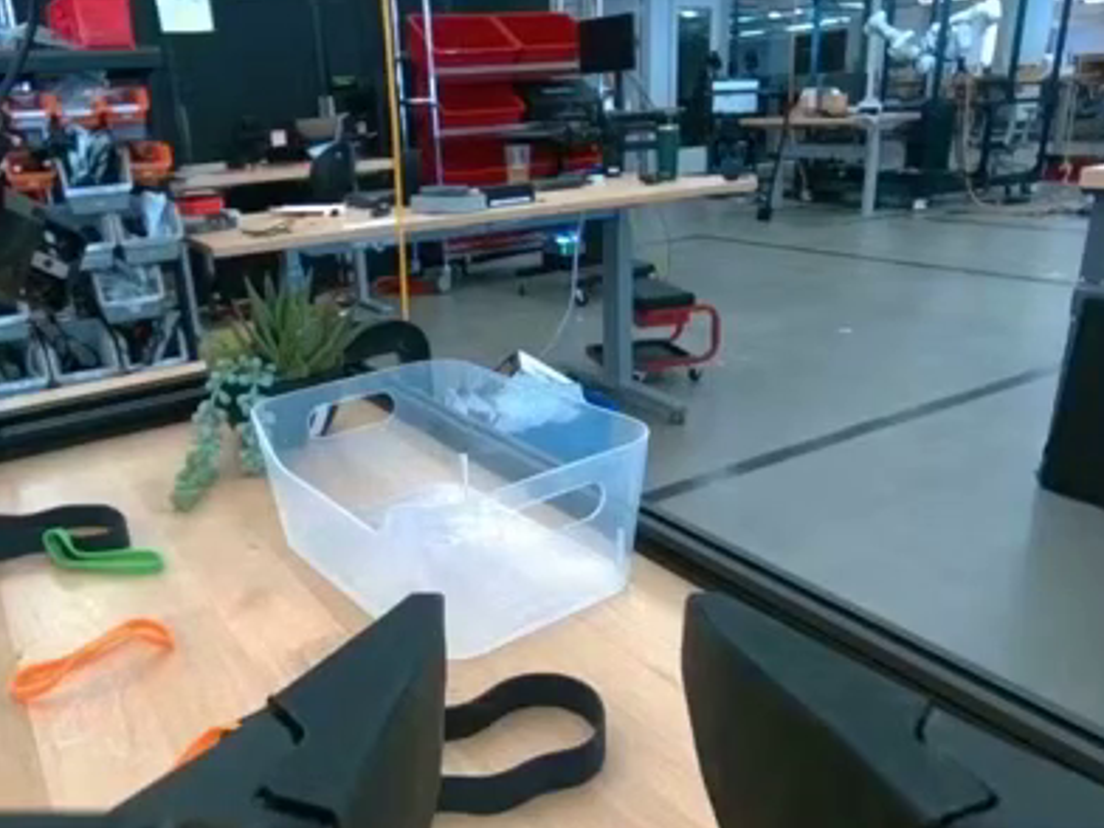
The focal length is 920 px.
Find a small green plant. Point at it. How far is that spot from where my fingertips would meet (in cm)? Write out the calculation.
Where the fingertips would meet: pixel (561, 628), depth ≈ 10.9 cm
Small green plant: pixel (288, 336), depth ≈ 62.8 cm
Ahead = object depth - fingertip depth = 62.8 - 10.9 = 51.9 cm
Right of the fingertips ≈ -13.7 cm
Down from the fingertips ≈ -11.2 cm
Straight-line distance = sqrt(ahead^2 + right^2 + down^2) = sqrt(51.9^2 + (-13.7)^2 + (-11.2)^2) = 54.8 cm
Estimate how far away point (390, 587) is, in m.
0.407
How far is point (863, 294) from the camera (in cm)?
442.4
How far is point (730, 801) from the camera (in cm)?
9.1
